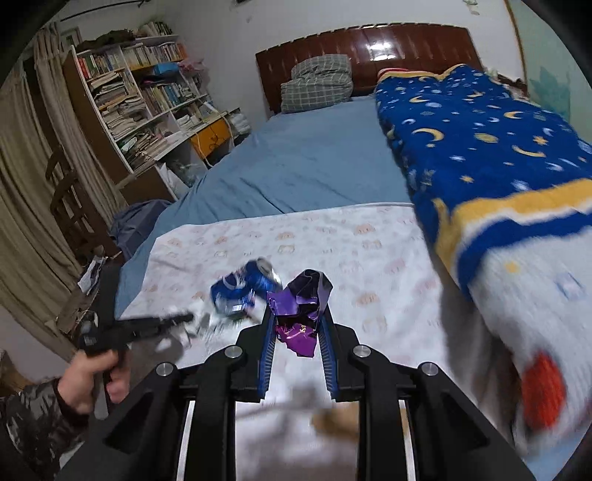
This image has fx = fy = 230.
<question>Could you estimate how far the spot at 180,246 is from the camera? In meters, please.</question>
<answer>0.487 meters.</answer>
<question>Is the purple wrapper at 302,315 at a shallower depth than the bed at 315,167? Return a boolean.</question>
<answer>True</answer>
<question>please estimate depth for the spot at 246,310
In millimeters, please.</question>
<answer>281 millimeters.</answer>
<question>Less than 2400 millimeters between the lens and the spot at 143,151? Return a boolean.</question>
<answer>True</answer>
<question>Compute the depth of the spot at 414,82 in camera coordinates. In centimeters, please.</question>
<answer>90.3 centimeters.</answer>
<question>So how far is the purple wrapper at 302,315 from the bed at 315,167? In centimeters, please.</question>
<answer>56.2 centimeters.</answer>
